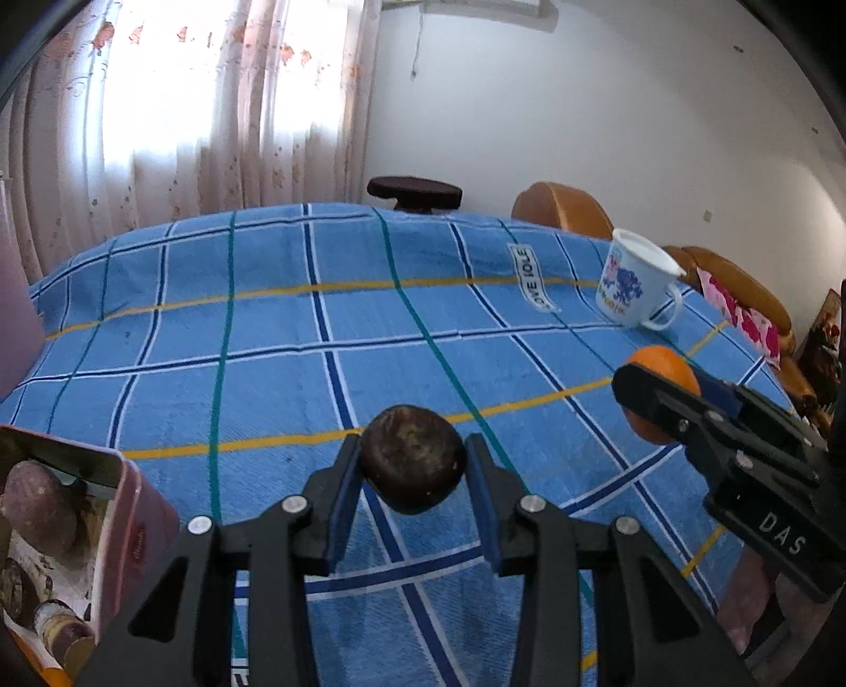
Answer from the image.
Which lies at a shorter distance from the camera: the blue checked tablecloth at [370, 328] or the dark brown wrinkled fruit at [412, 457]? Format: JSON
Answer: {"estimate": "dark brown wrinkled fruit"}
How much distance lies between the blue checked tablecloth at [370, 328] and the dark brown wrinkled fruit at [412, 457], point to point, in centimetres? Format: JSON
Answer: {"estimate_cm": 16.0}
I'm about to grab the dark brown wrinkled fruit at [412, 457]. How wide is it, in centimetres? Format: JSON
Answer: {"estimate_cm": 3.6}
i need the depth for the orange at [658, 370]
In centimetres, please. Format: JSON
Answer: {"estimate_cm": 10.8}
